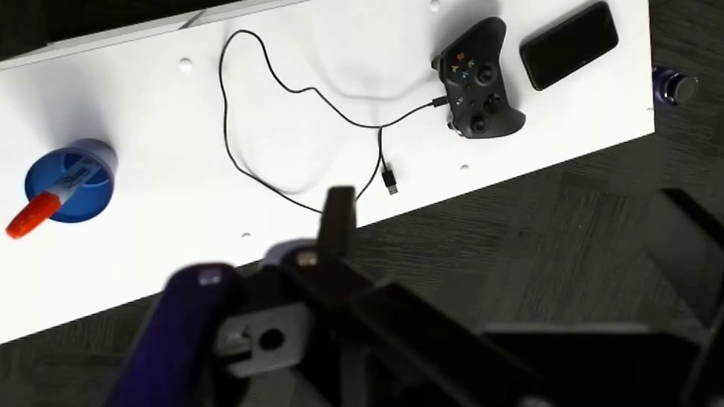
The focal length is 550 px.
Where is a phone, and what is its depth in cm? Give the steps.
Pixel: (569, 45)
Edges: (526, 70), (613, 21)
Apparent span = √((613 - 526)² + (70 - 21)²) = 100 px
Physical span ≈ 14.2 cm
Distance = focal length · physical span / apparent span = 550 · 14.2 / 100 = 78.1 cm
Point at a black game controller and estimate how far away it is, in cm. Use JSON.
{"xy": [483, 78], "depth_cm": 66.4}
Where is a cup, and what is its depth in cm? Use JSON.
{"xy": [88, 202], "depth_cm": 55.5}
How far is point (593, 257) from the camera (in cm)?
170.2
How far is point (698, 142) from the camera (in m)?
1.71
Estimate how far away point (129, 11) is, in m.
1.13
